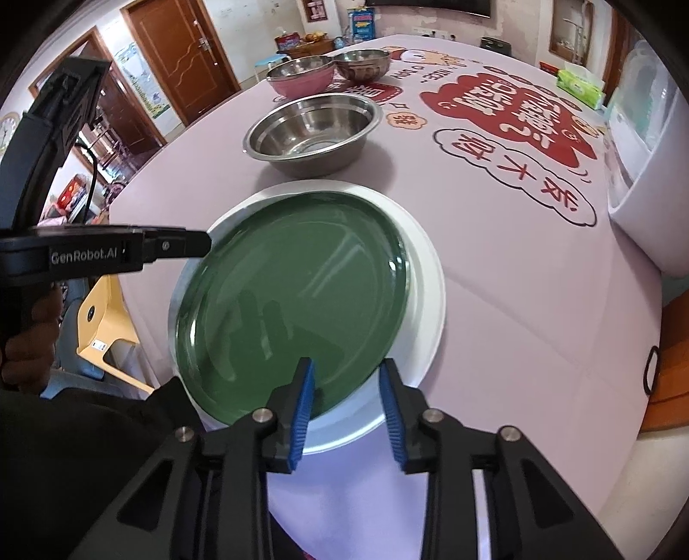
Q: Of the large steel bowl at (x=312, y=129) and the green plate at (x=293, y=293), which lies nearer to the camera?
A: the green plate
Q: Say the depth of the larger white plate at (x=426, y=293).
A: roughly 168 millimeters
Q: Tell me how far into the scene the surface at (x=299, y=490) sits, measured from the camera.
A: roughly 145 millimeters
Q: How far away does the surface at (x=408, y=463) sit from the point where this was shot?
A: roughly 63 millimeters
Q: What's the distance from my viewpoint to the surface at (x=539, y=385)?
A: roughly 146 millimeters
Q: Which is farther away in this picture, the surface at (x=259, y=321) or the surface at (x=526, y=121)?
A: the surface at (x=526, y=121)
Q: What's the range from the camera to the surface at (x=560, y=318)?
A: roughly 161 millimeters
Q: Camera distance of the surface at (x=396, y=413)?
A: roughly 82 millimeters
